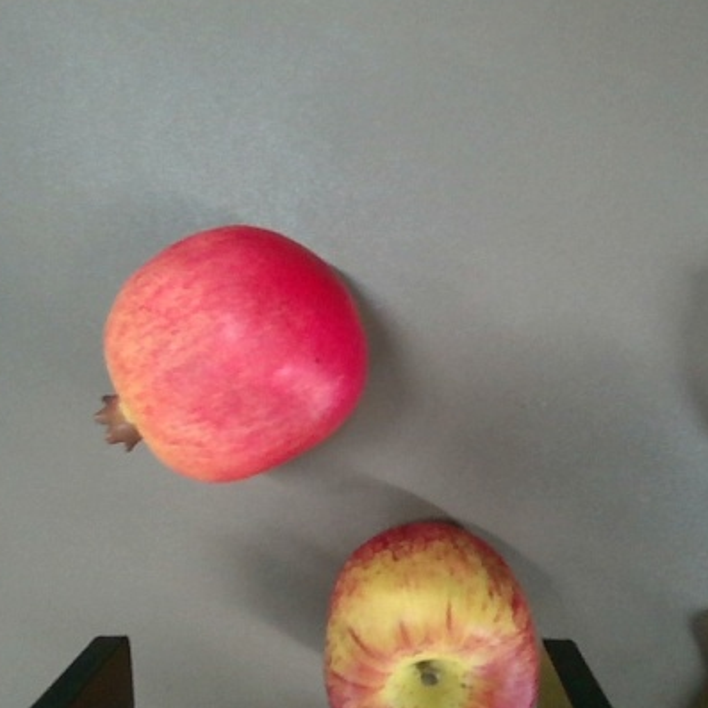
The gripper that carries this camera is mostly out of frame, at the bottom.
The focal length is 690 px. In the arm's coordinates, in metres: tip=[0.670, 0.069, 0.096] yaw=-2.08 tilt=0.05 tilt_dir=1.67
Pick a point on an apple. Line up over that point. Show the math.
Apple: pixel (428, 648)
Spot straight below the gripper: (349, 607)
Offset right in the image ≈ 0.023 m
Offset up in the image ≈ -0.009 m
Image right, in the arm's axes = (cos(yaw), sin(yaw)) = (cos(-2.08), sin(-2.08)) = (-0.487, -0.873)
Image up, in the arm's axes = (-sin(yaw), cos(yaw)) = (0.873, -0.487)
Move = offset right · image right + offset up · image up = 0.023 · (-0.487, -0.873) + (-0.009) · (0.873, -0.487) = (-0.019, -0.016) m
New position = tip + move = (0.670, 0.069) + (-0.019, -0.016) = (0.651, 0.053) m
Length of the move = √((-0.019)² + (-0.016)²) = 0.025 m
Already lined up (within 0.02 m)? 0.025 ≥ 0.02, so no
